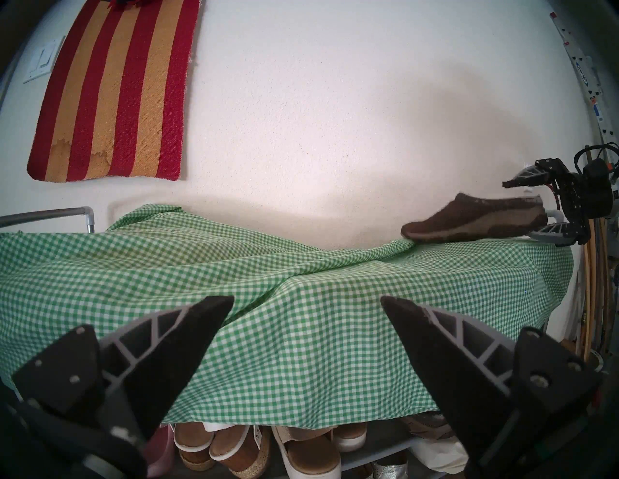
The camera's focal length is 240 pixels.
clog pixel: (476, 226)
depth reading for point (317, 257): 285 mm
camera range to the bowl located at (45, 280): bowl not found
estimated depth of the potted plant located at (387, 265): no potted plant in view
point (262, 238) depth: 420 mm
